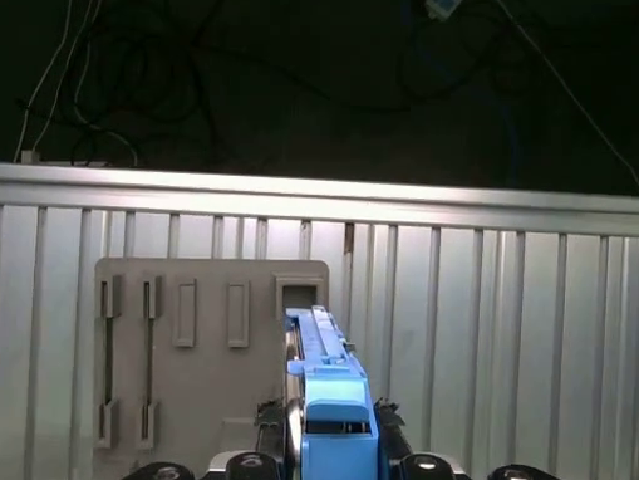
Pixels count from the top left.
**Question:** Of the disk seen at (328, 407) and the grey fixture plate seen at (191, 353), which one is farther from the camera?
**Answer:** the grey fixture plate

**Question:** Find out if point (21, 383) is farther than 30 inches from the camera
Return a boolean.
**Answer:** false

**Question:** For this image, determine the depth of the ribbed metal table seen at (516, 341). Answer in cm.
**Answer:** approximately 46.9 centimetres

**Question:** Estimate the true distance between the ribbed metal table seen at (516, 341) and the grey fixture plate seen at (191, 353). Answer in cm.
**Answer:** approximately 29.6 centimetres

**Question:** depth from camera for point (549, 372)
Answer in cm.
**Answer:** approximately 47.0 centimetres

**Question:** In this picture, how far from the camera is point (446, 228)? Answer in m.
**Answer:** approximately 0.463 metres

